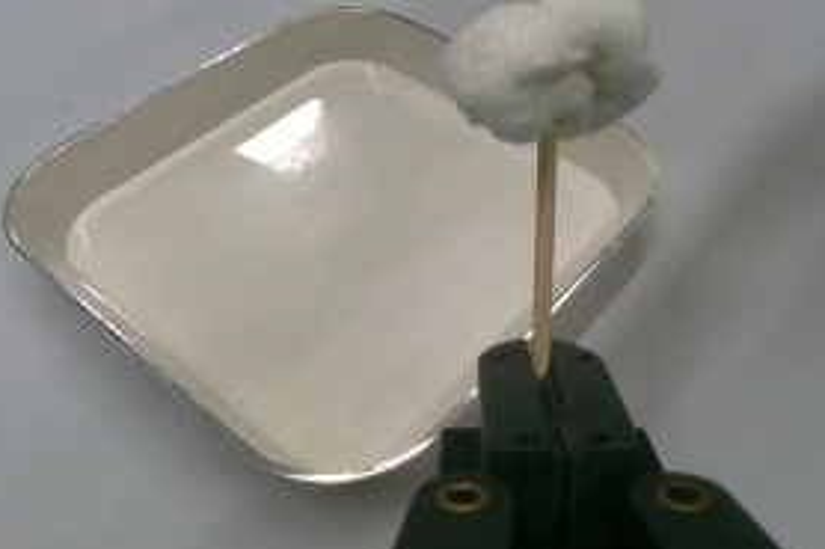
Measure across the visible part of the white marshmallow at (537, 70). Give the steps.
Actual span ≈ 3.1 cm
Edge pixels: (448, 82), (651, 56)
Span in pixels = sqrt((651 - 448)^2 + (82 - 56)^2) = 205 px
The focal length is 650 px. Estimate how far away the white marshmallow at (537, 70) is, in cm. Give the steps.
Distance = focal length * actual span / span in pixels = 650 * 3.1 / 205 = 9.8 cm
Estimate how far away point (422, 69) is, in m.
0.24
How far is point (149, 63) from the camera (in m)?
0.25
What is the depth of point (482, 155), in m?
0.22
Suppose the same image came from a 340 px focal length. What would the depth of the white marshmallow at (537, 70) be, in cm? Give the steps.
Distance = focal length * actual span / span in pixels = 340 * 3.1 / 205 = 5.1 cm
